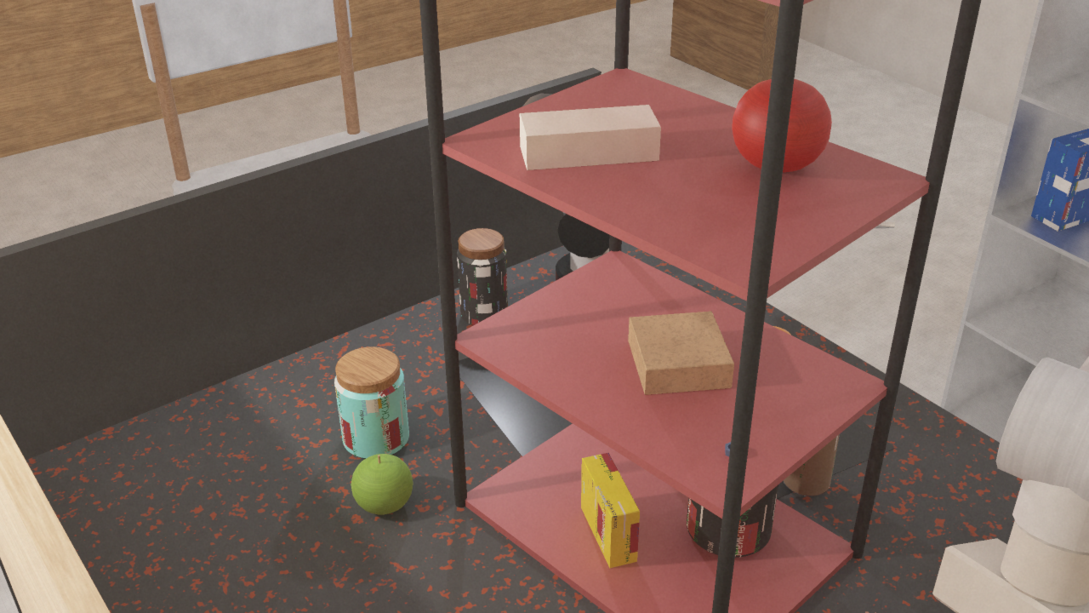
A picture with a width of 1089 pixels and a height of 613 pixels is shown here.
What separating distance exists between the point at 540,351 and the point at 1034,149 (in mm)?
1356

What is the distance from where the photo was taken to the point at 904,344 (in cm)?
102.1

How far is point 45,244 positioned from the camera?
4.281 feet

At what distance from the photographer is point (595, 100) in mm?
1072

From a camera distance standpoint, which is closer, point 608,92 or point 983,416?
point 608,92

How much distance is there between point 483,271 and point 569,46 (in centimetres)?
279.6

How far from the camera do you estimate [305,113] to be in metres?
3.64

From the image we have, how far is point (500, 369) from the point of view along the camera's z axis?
42.49 inches

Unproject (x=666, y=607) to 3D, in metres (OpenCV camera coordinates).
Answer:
(0.120, 0.296, 1.111)

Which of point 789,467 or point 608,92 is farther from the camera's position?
point 608,92

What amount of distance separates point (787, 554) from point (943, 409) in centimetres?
34.0

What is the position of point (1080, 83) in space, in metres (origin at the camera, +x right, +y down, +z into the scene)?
(0.944, -0.391, 1.984)

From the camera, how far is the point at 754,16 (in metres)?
3.63

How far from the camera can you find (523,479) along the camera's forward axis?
1.26m

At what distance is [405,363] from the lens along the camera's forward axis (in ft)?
4.80

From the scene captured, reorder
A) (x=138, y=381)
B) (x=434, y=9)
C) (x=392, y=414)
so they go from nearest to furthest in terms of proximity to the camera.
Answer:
(x=434, y=9) < (x=392, y=414) < (x=138, y=381)

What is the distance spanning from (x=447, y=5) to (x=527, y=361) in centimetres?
315.1
